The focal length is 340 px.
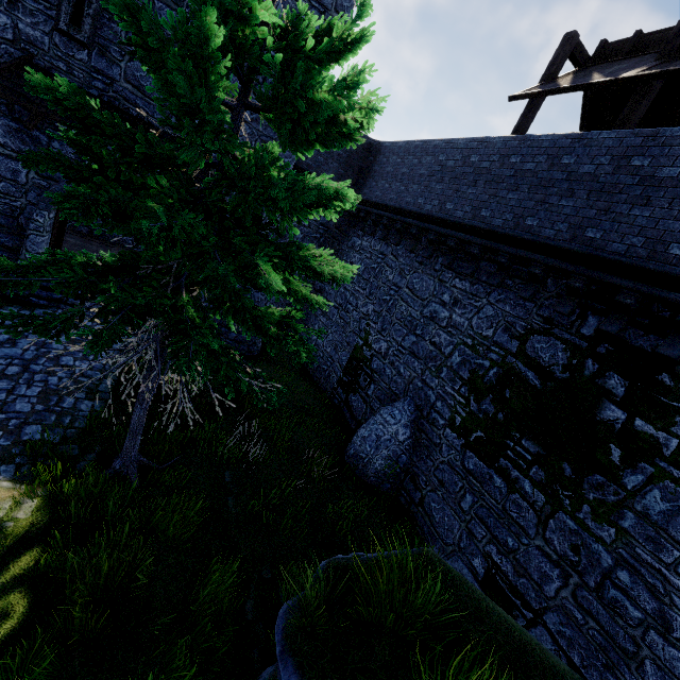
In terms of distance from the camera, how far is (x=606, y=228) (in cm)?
690

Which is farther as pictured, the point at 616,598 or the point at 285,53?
the point at 616,598

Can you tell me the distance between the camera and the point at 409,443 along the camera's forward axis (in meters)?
10.2

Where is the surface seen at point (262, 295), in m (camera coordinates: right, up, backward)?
(-3.23, 1.85, -14.24)

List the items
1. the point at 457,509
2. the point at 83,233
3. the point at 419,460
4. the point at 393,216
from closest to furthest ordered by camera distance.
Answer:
the point at 457,509 < the point at 419,460 < the point at 393,216 < the point at 83,233

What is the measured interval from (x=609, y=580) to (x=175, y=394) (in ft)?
33.9

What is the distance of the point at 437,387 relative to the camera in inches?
396

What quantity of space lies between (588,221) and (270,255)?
694cm

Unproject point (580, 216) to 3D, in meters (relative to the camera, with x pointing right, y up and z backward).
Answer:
(5.21, 2.68, -7.37)

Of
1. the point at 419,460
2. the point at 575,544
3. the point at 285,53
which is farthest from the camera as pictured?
the point at 419,460

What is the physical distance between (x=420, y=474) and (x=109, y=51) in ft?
47.8

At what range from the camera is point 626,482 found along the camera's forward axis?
20.1 ft

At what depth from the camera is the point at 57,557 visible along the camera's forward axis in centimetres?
479

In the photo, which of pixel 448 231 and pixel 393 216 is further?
pixel 393 216

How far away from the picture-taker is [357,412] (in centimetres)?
1283

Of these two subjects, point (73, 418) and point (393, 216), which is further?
point (393, 216)

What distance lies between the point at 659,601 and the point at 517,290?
20.9 ft

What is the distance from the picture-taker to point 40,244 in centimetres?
1038

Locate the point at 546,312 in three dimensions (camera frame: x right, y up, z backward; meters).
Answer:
(4.85, 0.64, -7.97)

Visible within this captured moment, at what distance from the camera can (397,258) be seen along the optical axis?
13000 millimetres

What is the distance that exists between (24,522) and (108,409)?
10.1 feet

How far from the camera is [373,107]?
14.0 feet

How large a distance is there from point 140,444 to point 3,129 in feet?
30.7
